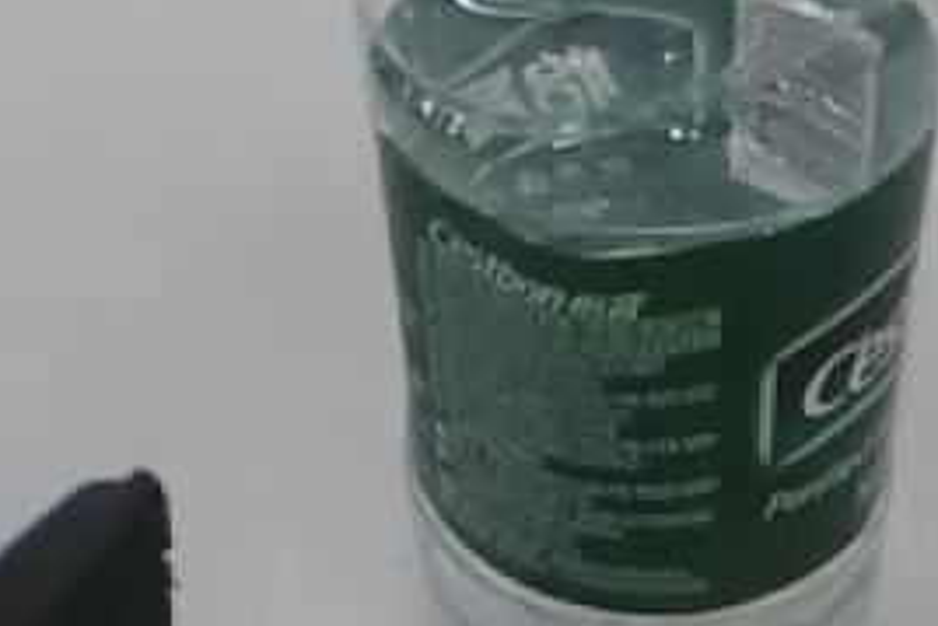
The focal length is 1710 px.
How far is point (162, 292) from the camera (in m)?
0.263
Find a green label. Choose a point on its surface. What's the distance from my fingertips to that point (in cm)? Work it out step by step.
Where the fingertips would meet: at (600, 538), depth ≈ 12.1 cm
Green label: at (652, 435), depth ≈ 16.7 cm
Ahead = object depth - fingertip depth = 16.7 - 12.1 = 4.6 cm
Right of the fingertips ≈ 0.5 cm
Down from the fingertips ≈ 0.0 cm
Distance = sqrt(ahead^2 + right^2 + down^2) = sqrt(4.6^2 + 0.5^2 + 0.0^2) = 4.6 cm
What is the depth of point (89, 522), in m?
0.107
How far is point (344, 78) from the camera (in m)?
0.304
